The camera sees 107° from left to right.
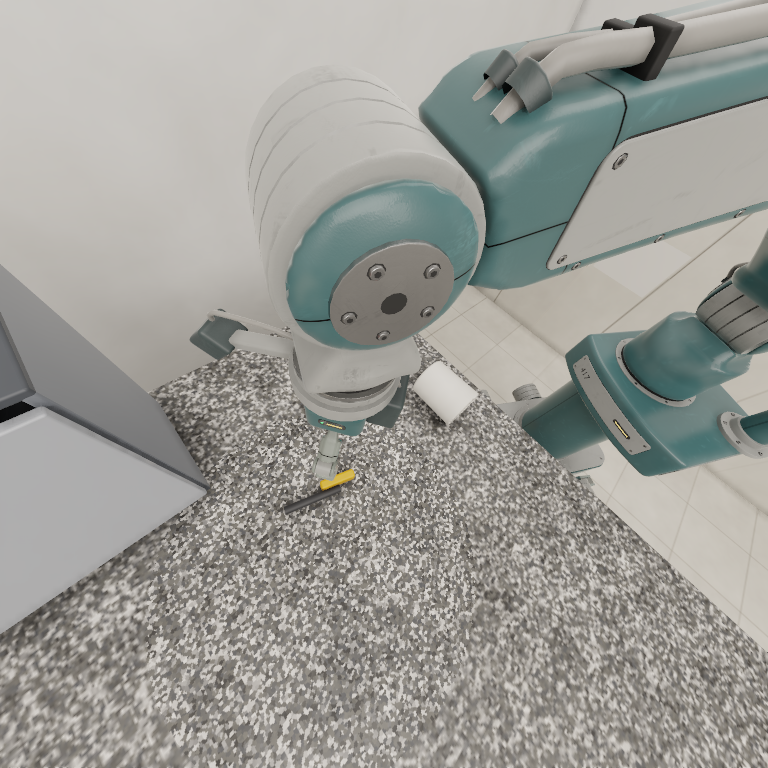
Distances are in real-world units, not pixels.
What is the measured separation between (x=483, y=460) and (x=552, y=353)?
61.61 inches

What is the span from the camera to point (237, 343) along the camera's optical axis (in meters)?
0.18

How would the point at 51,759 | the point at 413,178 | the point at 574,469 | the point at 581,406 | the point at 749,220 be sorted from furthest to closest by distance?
the point at 749,220
the point at 574,469
the point at 581,406
the point at 51,759
the point at 413,178

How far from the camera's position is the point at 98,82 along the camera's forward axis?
1.480 ft

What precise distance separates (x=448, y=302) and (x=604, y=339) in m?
0.67

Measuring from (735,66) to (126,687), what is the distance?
605mm

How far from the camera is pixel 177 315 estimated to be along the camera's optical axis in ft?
2.68

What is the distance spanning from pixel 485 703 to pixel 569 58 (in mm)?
556

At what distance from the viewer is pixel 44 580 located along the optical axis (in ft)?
0.93

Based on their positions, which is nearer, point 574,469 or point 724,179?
point 724,179

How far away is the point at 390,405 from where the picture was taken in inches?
6.92

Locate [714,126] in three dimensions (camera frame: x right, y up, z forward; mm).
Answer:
(98, 76, 83)

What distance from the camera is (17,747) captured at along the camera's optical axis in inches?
10.79

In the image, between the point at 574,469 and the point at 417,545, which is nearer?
the point at 417,545

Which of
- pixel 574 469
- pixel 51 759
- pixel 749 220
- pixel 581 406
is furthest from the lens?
pixel 749 220

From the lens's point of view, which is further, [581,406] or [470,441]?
[581,406]

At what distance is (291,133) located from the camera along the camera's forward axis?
0.07 meters

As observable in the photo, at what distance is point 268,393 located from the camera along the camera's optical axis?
508 millimetres

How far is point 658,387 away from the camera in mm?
521

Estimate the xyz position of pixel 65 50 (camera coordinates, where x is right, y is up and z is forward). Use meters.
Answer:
(-0.471, 0.494, 0.413)

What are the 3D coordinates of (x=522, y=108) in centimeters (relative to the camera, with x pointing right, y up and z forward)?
(3.6, 7.2, 7.3)

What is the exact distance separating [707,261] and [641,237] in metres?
1.62

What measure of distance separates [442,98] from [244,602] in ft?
1.63
